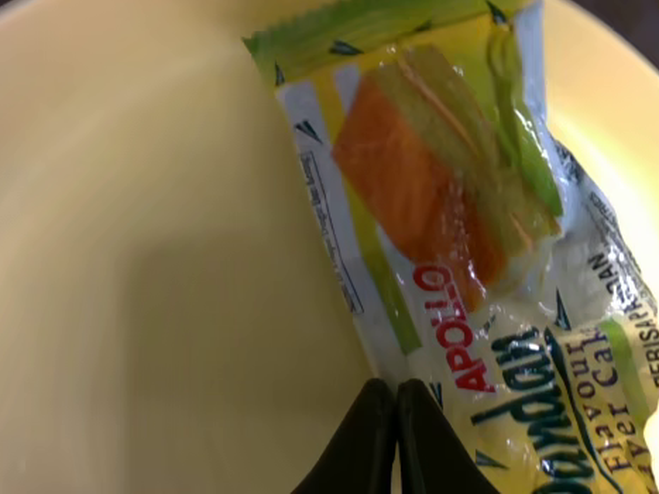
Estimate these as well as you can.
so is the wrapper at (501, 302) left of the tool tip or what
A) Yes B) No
B
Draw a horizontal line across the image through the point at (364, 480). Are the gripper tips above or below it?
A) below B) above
B
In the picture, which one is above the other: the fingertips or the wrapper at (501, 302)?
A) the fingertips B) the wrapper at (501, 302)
B
